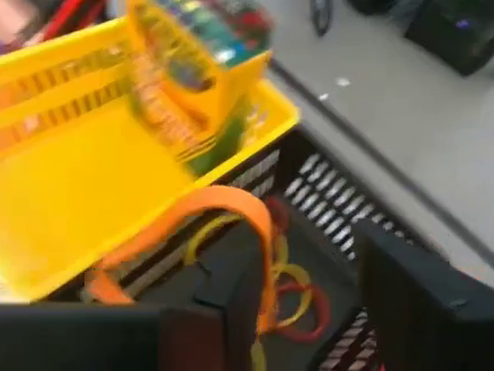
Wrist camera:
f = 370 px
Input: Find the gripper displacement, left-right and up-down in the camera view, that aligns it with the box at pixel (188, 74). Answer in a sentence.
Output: Aligning the claw with the box at pixel (188, 74) in the tool frame takes 5.6 cm left and 3.5 cm up.
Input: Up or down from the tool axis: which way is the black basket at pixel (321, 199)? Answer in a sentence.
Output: In gripper coordinates, pointing straight at the black basket at pixel (321, 199) requires the gripper to move down.
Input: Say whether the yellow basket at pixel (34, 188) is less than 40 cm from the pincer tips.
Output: Yes.
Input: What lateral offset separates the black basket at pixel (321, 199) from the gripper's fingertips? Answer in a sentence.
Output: The side-to-side move that centers the gripper on the black basket at pixel (321, 199) is 1.2 cm right.
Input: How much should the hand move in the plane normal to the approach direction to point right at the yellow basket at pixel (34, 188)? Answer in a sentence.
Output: The in-plane displacement from the gripper axis to the yellow basket at pixel (34, 188) amounts to 14.6 cm left and 2.6 cm down.
